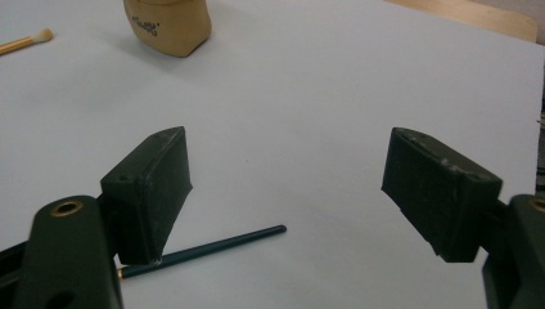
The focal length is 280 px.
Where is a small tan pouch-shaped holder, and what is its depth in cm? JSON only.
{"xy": [171, 25], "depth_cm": 26.1}
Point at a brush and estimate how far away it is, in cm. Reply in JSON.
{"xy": [44, 35], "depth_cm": 30.1}
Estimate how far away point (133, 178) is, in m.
0.072
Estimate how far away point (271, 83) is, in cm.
27.6
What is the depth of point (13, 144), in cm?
23.3
